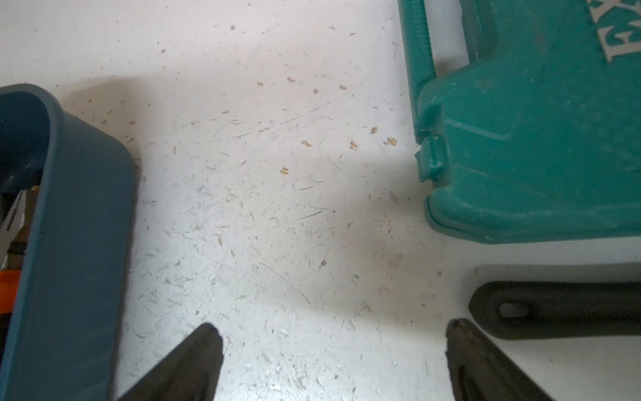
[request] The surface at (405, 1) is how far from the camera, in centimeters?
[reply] Somewhere near 16 centimeters.
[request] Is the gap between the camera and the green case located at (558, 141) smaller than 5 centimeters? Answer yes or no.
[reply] no
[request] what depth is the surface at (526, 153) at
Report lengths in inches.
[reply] The camera is 4 inches from the surface at (526, 153).
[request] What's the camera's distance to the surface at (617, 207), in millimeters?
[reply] It's about 99 millimeters away.
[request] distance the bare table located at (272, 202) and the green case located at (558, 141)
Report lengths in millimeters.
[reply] It comes to 159 millimeters.
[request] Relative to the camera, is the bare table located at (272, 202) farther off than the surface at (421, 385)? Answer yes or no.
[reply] yes
